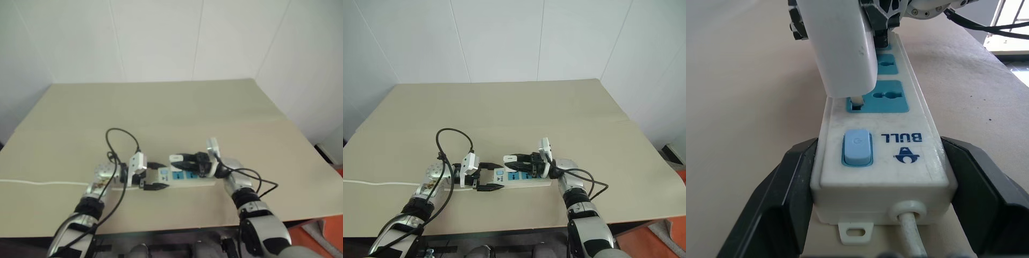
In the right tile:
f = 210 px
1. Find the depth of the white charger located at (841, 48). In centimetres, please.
8.3
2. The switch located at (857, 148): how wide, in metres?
0.012
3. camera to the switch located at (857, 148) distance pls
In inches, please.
3.4
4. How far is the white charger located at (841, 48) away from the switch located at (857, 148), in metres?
0.040
